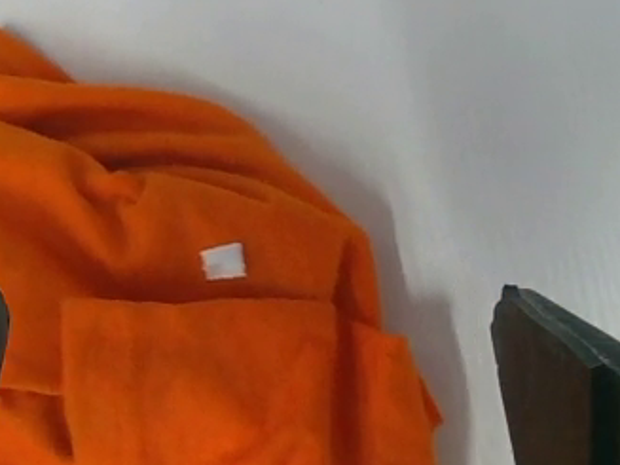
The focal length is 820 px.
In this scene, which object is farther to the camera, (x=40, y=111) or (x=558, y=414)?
(x=40, y=111)

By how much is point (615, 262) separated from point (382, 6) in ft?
0.347

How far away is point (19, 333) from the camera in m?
0.245

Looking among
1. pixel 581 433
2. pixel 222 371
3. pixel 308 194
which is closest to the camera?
pixel 581 433

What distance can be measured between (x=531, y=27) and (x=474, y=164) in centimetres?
4.4

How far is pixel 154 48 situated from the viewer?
0.949ft

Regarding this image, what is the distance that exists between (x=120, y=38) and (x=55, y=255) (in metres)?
0.092

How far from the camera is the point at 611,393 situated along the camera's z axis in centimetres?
9.6

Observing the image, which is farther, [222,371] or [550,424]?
[222,371]

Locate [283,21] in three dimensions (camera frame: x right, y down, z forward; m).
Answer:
(-0.009, -0.071, 0.271)

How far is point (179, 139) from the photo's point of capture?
0.270m

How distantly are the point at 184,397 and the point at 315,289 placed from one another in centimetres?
5.0

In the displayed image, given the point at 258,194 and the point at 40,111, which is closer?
the point at 258,194

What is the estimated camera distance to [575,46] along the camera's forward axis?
24.0 cm

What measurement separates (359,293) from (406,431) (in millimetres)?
43

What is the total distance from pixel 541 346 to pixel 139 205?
151 mm

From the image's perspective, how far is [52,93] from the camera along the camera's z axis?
280 millimetres

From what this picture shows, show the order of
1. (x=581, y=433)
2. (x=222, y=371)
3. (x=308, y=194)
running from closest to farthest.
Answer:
(x=581, y=433), (x=222, y=371), (x=308, y=194)

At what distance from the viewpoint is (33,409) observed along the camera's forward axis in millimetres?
294

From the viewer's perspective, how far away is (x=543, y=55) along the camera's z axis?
0.799 ft

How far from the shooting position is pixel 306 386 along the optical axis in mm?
241

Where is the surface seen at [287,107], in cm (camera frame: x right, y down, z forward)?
(-0.8, -4.2, 27.4)

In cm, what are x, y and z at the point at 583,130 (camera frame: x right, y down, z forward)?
(8.0, -3.0, 24.2)
